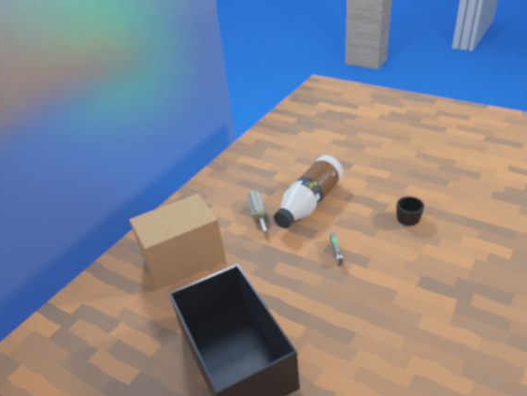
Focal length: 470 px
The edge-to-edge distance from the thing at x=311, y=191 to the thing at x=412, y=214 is 4.3 inches.
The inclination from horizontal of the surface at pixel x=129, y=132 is 90 degrees.
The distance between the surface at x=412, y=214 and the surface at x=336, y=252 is 5.3 inches.
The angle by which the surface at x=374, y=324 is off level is 0 degrees.
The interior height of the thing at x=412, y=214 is 1.0 inches.
